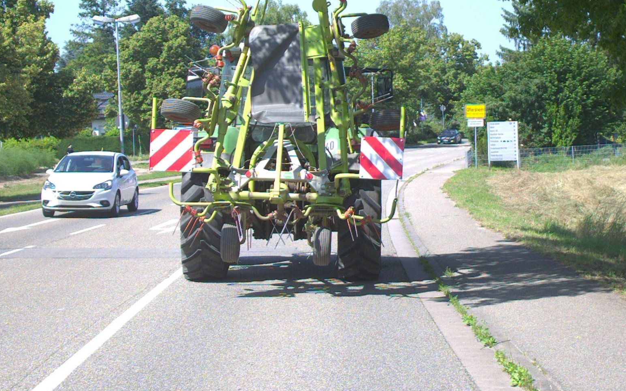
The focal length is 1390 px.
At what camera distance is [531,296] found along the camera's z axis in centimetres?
1393

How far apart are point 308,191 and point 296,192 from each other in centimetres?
149

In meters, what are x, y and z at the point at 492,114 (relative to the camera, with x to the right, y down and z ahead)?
(8.45, -3.80, 65.31)

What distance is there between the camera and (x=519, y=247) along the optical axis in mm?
20185

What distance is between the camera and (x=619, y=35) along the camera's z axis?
17.2 metres

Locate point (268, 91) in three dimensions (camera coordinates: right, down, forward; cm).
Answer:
(-42, -99, 1329)

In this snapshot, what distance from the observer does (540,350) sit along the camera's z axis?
10.3 metres

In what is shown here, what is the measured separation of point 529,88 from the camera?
68962 mm

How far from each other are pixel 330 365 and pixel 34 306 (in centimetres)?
465

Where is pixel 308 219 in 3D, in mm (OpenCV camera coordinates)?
(-47, 271, 15702)

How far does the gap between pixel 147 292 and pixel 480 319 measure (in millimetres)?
4231

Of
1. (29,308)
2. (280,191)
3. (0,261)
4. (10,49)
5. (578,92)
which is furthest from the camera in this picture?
(578,92)

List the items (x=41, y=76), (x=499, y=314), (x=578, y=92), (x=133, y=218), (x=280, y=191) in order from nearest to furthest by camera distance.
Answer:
(x=499, y=314) < (x=280, y=191) < (x=133, y=218) < (x=41, y=76) < (x=578, y=92)

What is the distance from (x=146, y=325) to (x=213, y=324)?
590mm

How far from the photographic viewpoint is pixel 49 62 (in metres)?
42.8

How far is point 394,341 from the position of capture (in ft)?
36.5

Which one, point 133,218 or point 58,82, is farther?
point 58,82

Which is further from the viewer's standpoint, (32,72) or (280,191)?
(32,72)

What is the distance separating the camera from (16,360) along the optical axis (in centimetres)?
1017

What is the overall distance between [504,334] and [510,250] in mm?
8465

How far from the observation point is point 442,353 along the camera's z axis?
34.4 ft

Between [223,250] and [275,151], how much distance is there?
1313mm

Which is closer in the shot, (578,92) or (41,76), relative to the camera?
(41,76)
